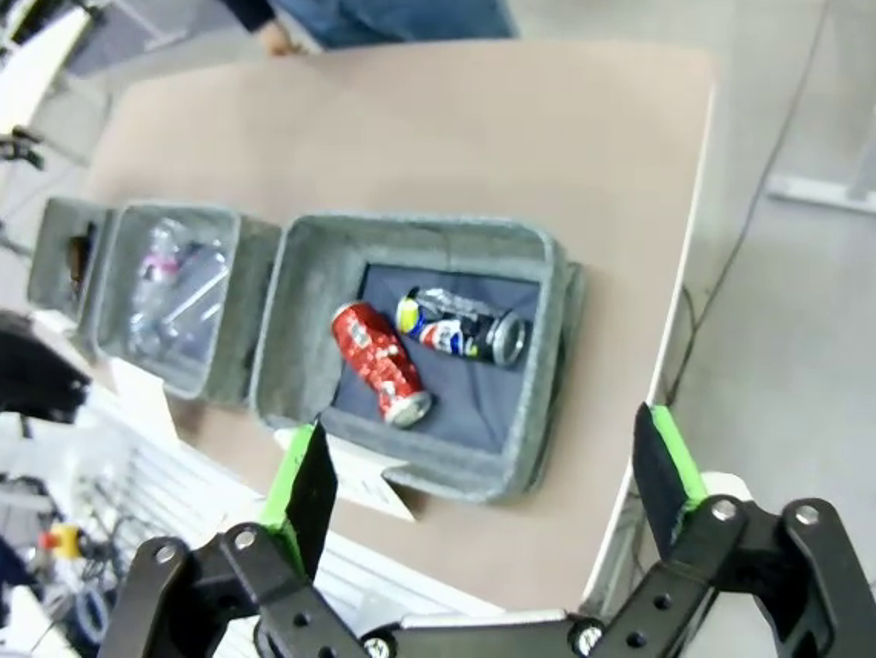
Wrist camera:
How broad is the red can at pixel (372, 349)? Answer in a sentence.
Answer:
For the red can at pixel (372, 349), the width is 4.8 centimeters.
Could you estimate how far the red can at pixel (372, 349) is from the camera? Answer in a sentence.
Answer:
Along the camera's viewing axis, the red can at pixel (372, 349) is 53.8 centimeters out.
